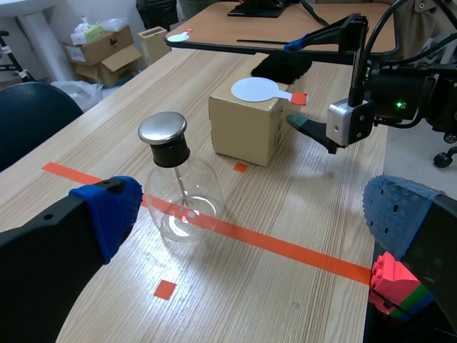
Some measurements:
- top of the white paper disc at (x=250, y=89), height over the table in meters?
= 0.106
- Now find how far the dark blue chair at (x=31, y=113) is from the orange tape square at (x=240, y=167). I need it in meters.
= 0.458
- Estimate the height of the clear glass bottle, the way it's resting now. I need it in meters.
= 0.155
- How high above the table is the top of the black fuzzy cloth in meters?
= 0.113
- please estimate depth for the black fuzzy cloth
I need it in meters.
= 0.450
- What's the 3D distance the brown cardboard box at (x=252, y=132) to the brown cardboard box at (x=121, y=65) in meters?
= 2.050
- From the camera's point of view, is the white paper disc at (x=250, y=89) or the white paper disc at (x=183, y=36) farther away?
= white paper disc at (x=183, y=36)
